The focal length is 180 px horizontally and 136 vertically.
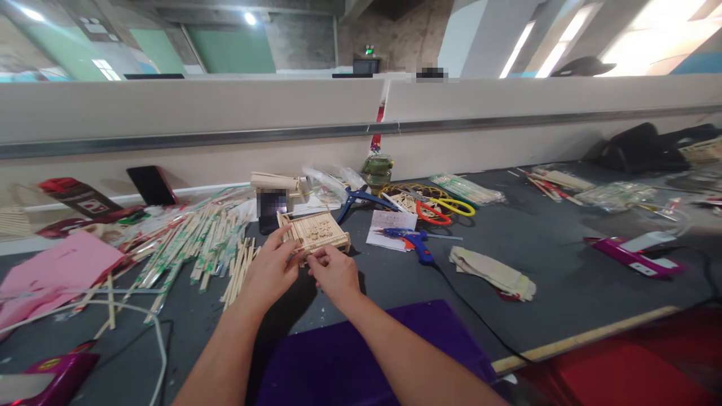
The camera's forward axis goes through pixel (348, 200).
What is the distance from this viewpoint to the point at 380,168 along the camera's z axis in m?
0.545

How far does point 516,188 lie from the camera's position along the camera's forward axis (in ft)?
2.127

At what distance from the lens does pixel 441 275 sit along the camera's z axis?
350 millimetres

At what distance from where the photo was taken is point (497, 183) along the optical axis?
2.250ft

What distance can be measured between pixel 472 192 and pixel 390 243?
40.4 cm

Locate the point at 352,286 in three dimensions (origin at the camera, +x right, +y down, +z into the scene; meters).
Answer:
(0.006, 0.173, 0.270)

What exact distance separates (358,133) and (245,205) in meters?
0.462

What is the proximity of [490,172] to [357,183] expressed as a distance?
65.5 centimetres

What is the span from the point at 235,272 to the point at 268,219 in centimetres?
17.7

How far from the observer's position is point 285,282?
0.845 feet

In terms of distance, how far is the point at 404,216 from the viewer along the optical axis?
436 millimetres

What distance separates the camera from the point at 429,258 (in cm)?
36.7

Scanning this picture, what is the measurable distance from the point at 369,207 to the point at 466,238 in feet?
0.900

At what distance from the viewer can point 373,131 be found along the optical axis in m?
0.504

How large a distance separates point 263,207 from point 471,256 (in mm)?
510

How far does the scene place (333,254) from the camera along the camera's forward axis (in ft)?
1.018

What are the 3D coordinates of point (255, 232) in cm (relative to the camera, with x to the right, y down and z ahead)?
(-24.3, 10.9, 46.7)

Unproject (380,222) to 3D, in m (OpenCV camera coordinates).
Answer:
(0.082, 0.071, 0.461)
